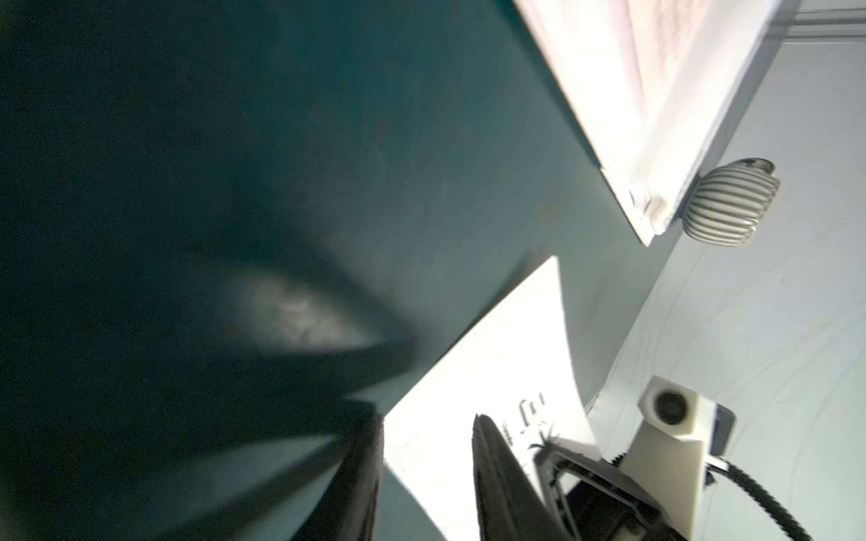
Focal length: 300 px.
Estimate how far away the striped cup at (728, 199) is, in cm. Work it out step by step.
True size: about 13.0 cm
Opposite edges: (706, 243), (749, 158)
Size in the image = sqrt((749 - 706)^2 + (243 - 158)^2) = 95 px
Depth = focal length * true size / size in the image = 300 * 13.0 / 95 = 41.1 cm
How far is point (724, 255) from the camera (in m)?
0.57
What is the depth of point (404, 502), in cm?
12.9
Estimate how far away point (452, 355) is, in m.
0.11
